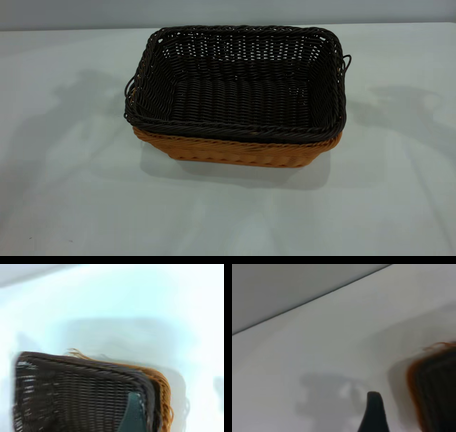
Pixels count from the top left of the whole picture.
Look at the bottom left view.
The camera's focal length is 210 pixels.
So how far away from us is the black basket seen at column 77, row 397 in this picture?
approx. 48.5 cm
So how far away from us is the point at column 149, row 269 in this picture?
approx. 44.6 cm
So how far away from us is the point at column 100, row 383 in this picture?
approx. 44.7 cm
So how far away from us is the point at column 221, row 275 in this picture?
approx. 36.7 cm
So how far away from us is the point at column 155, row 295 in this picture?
approx. 43.2 cm
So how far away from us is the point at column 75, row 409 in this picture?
approx. 48.7 cm
